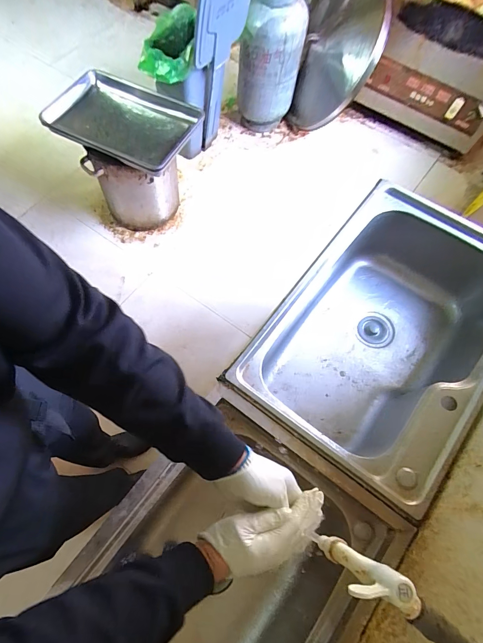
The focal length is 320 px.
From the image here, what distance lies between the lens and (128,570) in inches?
12.45

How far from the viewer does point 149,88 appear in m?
1.642

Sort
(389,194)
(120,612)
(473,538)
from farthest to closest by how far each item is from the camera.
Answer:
(389,194), (473,538), (120,612)

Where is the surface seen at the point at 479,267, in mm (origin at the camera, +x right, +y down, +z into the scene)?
(585, -111, 919)

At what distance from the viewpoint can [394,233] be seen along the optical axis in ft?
3.163

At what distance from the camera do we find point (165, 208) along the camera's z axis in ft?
5.646

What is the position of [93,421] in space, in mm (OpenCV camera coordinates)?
(-434, 301, 843)

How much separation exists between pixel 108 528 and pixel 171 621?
278mm

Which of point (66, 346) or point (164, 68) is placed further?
point (164, 68)

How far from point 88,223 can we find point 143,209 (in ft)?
1.297

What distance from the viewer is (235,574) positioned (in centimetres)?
35.3

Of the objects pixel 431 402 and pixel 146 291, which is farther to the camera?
pixel 146 291

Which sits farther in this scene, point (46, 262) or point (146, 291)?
point (146, 291)

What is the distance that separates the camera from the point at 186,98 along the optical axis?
1649 millimetres

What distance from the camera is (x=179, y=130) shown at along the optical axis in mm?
1483

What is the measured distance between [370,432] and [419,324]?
360 millimetres

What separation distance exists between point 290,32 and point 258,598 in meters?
2.239

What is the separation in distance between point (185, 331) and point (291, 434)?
3.468ft

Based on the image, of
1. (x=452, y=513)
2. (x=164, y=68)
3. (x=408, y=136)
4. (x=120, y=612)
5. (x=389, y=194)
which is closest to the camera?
(x=120, y=612)

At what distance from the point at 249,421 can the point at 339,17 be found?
7.405 feet

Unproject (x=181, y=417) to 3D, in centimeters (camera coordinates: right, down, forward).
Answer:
(-7.3, 11.7, 35.3)

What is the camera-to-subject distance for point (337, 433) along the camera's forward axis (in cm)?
78.2

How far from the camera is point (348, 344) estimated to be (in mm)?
919
